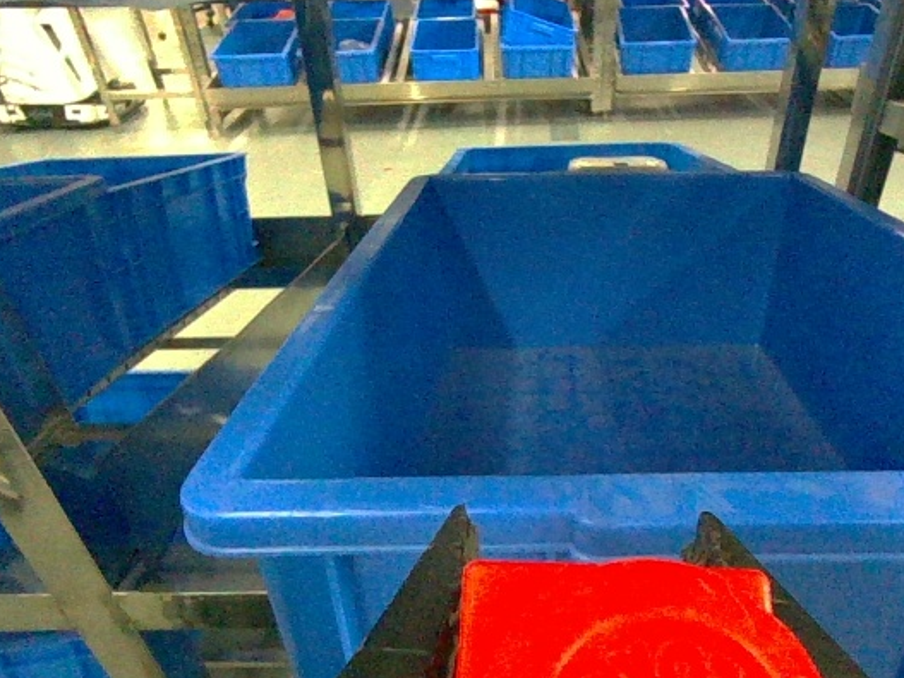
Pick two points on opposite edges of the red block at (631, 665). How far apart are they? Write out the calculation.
Real span ≈ 3.4 cm
Endpoints: (455, 665), (815, 665)
Apparent span = 815 − 455 = 360 px
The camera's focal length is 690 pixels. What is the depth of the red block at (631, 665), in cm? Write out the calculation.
Distance from the camera = focal length × real span / apparent span = 690 × 3.4 / 360 = 6.5 cm
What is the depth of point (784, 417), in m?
0.560
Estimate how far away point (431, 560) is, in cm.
7.5
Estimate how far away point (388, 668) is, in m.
0.064
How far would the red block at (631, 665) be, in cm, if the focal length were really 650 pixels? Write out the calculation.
Distance from the camera = focal length × real span / apparent span = 650 × 3.4 / 360 = 6.1 cm
